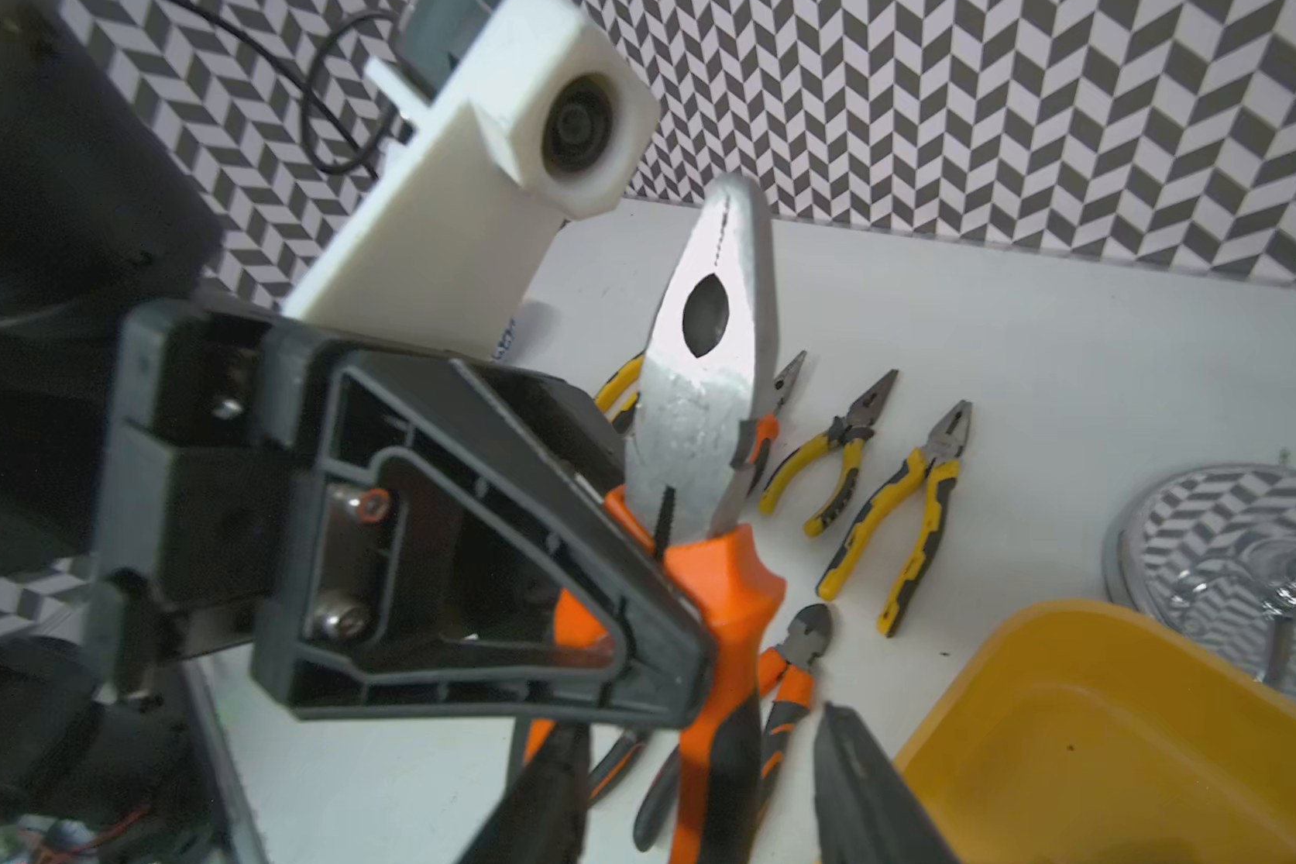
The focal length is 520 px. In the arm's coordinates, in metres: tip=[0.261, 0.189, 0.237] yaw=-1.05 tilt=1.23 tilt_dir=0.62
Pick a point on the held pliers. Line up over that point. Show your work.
Held pliers: pixel (704, 394)
Going straight down, the gripper lands at: (674, 724)
Gap right in the picture ~ 0.017 m
Gap up in the picture ~ 0.034 m
Picture right, in the arm's axes = (cos(yaw), sin(yaw)) = (cos(-1.05), sin(-1.05)) = (0.498, -0.867)
Picture up, in the arm's axes = (-sin(yaw), cos(yaw)) = (0.867, 0.498)
Move = gap right * picture right + gap up * picture up = 0.017 * (0.498, -0.867) + 0.034 * (0.867, 0.498) = (0.038, 0.002) m
Goal = tip + move = (0.261, 0.189) + (0.038, 0.002) = (0.299, 0.191) m
Length of the move = sqrt(0.038**2 + 0.002**2) = 0.038 m
Lined up before moving (within 0.02 m)? 0.038 >= 0.02, so no
